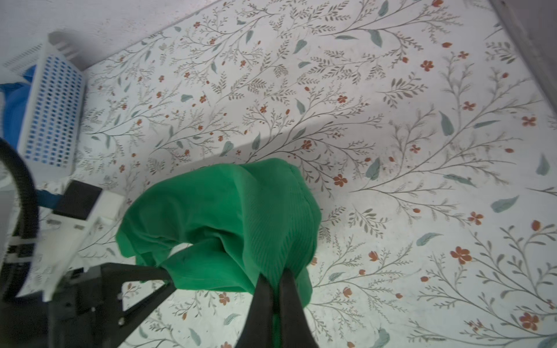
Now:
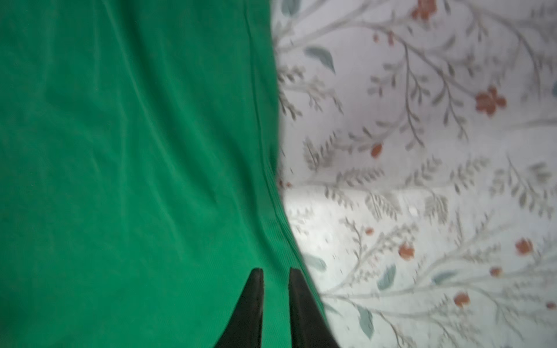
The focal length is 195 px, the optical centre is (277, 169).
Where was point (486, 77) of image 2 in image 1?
[336, 170]
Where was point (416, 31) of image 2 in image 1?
[304, 153]
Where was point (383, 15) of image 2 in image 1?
[291, 147]
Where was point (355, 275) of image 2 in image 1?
hidden
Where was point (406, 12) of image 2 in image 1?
[299, 146]
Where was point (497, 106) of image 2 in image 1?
[343, 182]
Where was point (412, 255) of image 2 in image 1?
[316, 262]
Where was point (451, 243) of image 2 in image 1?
[335, 254]
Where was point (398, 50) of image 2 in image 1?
[298, 160]
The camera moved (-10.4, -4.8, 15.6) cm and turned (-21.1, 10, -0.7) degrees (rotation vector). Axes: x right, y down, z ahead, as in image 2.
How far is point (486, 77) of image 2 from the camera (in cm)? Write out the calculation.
In image 1: (336, 170)
Lens distortion: small, but non-square pixels can throw off triangulation
Estimated depth ≈ 13.3 cm
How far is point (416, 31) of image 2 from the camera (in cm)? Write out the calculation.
In image 1: (304, 153)
Lens distortion: small, but non-square pixels can throw off triangulation
Estimated depth ≈ 13.5 cm
